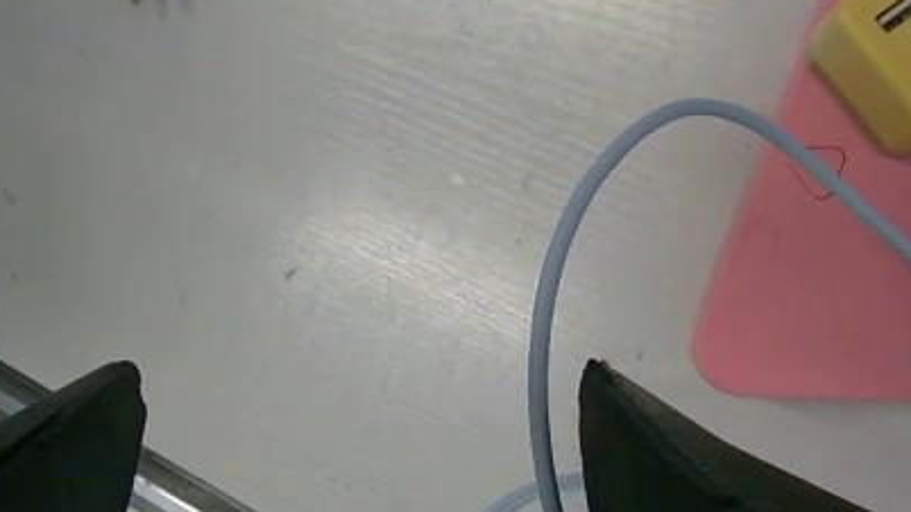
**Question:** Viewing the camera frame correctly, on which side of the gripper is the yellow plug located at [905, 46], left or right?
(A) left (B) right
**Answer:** (B) right

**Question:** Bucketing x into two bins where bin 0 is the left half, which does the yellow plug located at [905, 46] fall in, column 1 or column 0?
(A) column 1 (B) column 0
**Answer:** (A) column 1

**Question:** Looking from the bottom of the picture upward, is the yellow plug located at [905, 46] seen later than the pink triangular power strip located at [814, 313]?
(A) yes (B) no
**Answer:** (A) yes

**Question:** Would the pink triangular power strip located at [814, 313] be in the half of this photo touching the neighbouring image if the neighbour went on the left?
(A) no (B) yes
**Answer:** (A) no

